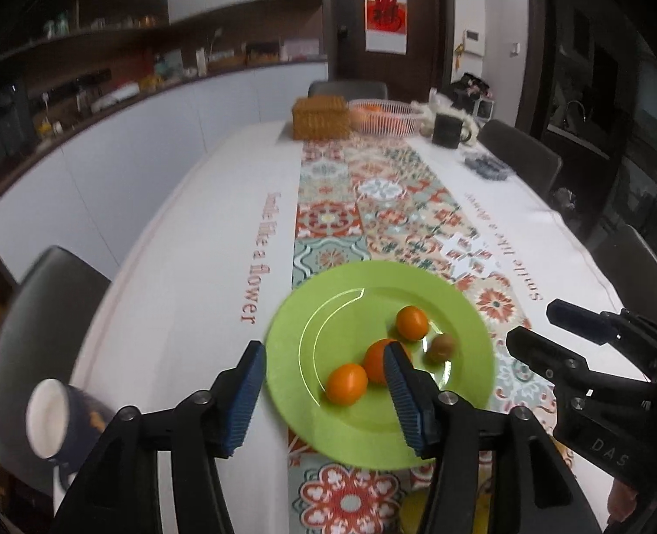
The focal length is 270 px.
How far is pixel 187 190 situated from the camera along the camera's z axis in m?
0.514

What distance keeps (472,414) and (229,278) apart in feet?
1.013

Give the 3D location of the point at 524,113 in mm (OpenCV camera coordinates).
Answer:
(1286, -1028, 1171)

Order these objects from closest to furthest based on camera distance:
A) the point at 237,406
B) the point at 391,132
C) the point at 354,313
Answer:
the point at 237,406 < the point at 354,313 < the point at 391,132

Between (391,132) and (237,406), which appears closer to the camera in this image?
(237,406)

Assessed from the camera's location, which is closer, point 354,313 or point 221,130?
point 354,313

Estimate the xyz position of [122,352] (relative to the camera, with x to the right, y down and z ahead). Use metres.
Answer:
(-0.250, 0.099, 0.239)

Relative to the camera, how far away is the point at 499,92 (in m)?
1.330

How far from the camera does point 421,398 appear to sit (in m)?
0.079

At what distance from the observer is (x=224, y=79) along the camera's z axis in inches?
51.78

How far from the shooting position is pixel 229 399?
3.09 inches

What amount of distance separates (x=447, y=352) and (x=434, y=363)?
18 mm

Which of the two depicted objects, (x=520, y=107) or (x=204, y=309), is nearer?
(x=204, y=309)

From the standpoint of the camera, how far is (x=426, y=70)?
1.665 meters

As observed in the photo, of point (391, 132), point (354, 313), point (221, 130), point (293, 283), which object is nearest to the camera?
point (354, 313)

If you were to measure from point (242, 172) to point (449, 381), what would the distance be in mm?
557

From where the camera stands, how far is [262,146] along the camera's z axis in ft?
2.212

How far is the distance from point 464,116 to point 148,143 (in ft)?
4.435

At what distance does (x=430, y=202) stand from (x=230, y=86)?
162.1 centimetres

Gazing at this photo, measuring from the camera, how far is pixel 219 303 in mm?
293

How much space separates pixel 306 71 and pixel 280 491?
1.862m

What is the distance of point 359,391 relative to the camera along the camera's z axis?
0.612ft

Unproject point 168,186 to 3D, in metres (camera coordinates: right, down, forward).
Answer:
(-0.848, -0.438, 1.194)
